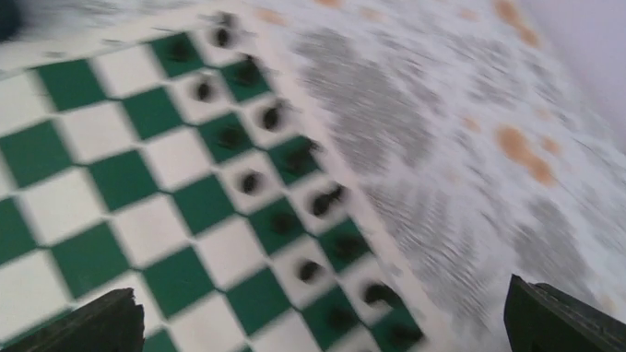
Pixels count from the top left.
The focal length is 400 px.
Fingertips to the board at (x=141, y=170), what's the distance in cm?
20.8

